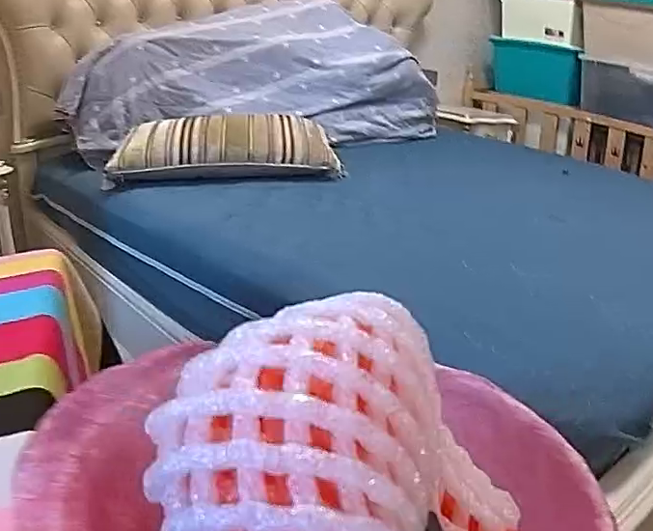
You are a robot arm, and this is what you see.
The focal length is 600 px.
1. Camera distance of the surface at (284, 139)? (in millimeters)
Roughly 1372 mm
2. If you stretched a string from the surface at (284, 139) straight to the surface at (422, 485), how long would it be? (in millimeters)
Roughly 1327 mm
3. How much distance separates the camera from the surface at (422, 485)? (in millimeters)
Roughly 92 mm
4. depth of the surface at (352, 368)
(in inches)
Roughly 3.7 in
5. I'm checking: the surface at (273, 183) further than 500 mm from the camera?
Yes
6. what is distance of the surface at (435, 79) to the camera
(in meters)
Roughly 3.097 m
